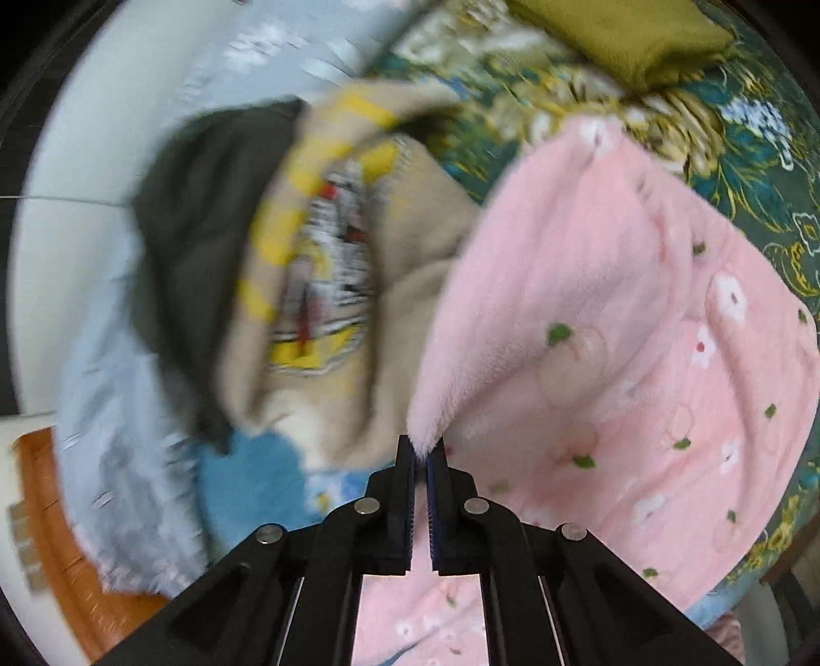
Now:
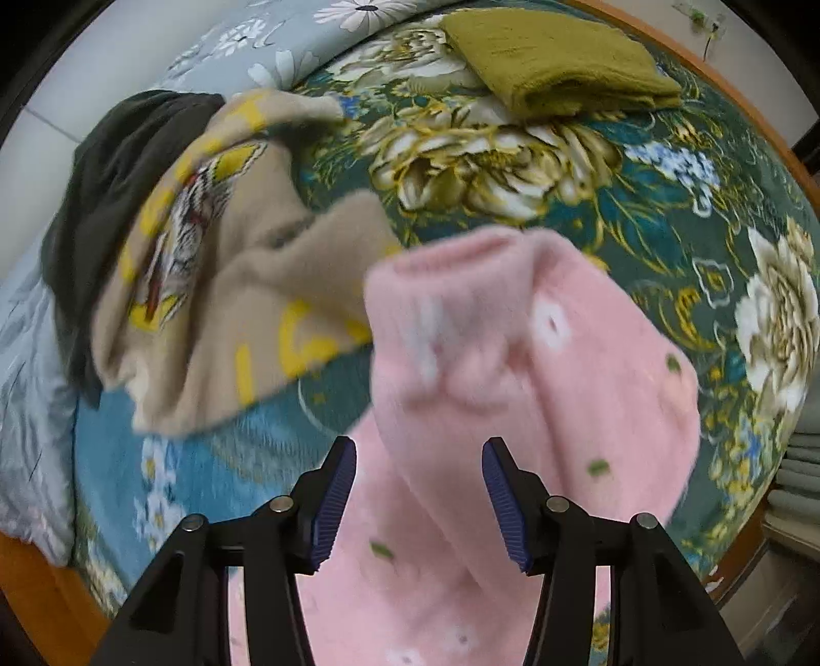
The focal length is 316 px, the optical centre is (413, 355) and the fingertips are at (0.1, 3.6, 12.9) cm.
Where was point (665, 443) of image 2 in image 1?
[801, 381]
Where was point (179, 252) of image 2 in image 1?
[346, 277]
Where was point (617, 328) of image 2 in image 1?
[771, 289]
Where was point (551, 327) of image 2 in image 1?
[734, 302]
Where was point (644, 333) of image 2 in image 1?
[786, 291]
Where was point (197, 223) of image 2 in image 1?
[362, 241]
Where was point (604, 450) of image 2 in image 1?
[773, 396]
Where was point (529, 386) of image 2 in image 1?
[719, 354]
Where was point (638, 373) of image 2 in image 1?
[784, 328]
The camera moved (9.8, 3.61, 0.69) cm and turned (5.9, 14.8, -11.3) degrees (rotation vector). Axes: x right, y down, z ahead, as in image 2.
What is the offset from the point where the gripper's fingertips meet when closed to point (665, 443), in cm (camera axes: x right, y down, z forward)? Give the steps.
Same point in image 1: (801, 381)
Lens distortion: too large to triangulate
Depth ~ 15.6 cm
Right of the camera ~ 17.1 cm
Down from the camera ~ 6.0 cm
From the fingertips = (right, down, depth) - fingertips = (17.1, 6.0, 15.6) - (0.1, 3.6, 12.9) = (17.0, 2.4, 2.7) cm
Between the fingers? no
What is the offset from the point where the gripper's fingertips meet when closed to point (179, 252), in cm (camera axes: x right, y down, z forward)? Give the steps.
Same point in image 1: (346, 277)
Lens distortion: too large to triangulate
Depth ~ 20.0 cm
Right of the camera ~ -19.7 cm
Down from the camera ~ -8.6 cm
From the fingertips = (right, down, depth) - fingertips = (-19.7, -8.6, 20.0) - (0.1, 3.6, 12.9) = (-19.8, -12.2, 7.1) cm
Between the fingers? no
